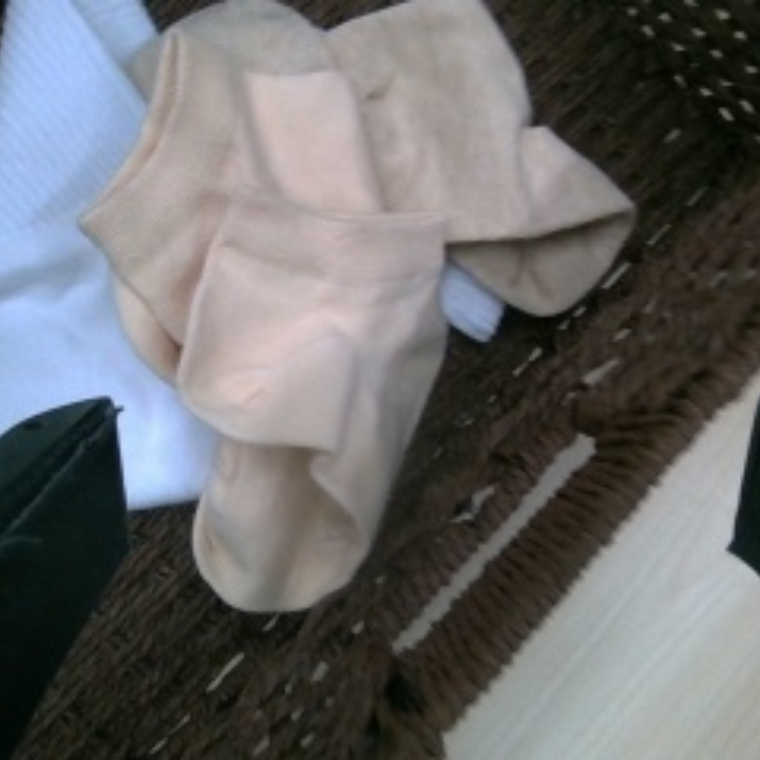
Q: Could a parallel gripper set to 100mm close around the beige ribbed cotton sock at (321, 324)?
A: Yes.
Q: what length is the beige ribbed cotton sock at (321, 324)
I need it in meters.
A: My estimate is 0.115m.
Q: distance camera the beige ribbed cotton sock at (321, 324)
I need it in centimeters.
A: Close to 19.8cm.
